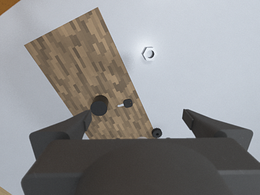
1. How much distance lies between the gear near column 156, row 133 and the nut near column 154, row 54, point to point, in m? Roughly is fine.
About 0.25m, straight-line.
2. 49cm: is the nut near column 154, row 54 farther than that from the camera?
Nope.
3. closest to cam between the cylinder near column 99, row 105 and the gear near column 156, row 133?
The closer one is the cylinder.
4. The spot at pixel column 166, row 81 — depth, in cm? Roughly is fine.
Its depth is about 42cm.
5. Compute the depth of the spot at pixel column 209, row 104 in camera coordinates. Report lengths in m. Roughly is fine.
Around 0.46m.
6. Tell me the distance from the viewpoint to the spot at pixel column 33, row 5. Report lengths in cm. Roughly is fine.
Its depth is about 33cm.
